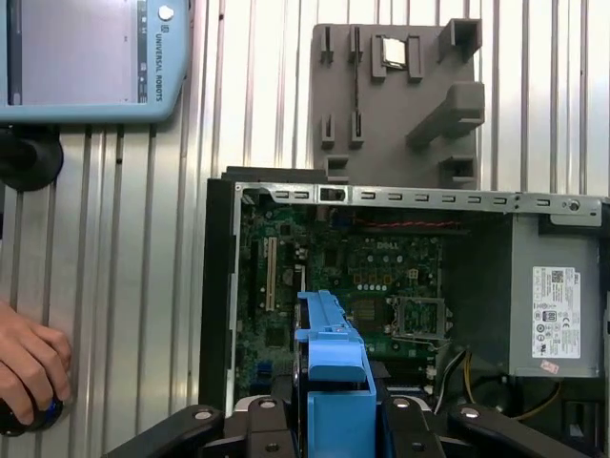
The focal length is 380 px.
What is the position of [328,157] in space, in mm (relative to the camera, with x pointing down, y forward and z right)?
(-86, 435, 29)

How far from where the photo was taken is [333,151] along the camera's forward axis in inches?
18.60

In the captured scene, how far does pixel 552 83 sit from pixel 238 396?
56.5 cm

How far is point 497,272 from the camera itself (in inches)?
13.54

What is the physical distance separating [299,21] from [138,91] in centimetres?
22.2

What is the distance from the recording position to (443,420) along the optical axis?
0.11 m

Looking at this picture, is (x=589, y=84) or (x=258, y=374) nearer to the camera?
(x=258, y=374)

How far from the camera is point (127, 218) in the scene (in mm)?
470

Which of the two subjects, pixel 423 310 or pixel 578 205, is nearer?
pixel 578 205

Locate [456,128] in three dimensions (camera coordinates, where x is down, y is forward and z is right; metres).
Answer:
(-0.127, 0.454, 0.185)

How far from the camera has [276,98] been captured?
48.2 cm

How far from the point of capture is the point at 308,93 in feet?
1.58

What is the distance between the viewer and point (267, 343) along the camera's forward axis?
1.471ft

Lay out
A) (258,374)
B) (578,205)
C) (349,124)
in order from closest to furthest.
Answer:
1. (578,205)
2. (258,374)
3. (349,124)

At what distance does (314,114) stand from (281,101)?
4.7cm

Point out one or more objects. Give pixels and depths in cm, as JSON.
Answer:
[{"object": "teach pendant", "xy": [86, 57], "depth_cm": 44.5}]

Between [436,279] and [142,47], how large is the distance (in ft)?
1.47

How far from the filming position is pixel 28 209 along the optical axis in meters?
0.47
